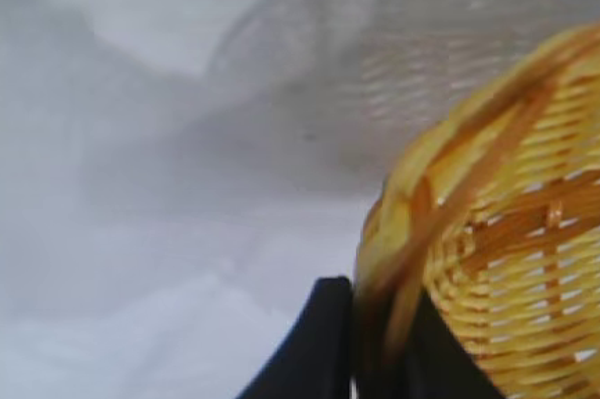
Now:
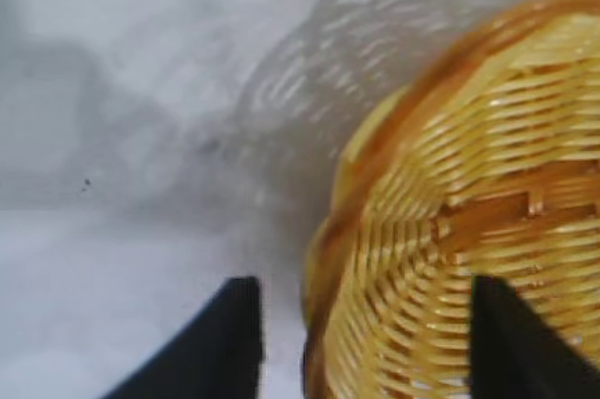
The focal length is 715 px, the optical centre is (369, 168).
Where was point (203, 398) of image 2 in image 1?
on the gripper
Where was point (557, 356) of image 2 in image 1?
on the gripper
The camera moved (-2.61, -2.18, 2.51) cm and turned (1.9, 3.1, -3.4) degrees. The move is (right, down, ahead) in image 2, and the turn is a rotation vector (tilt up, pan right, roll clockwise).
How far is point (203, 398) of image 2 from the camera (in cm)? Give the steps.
Match in image 1: it moves with the camera, so can't triangulate
Depth ~ 8.6 cm
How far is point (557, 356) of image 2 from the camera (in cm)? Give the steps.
Match in image 1: it moves with the camera, so can't triangulate
Depth ~ 9.4 cm
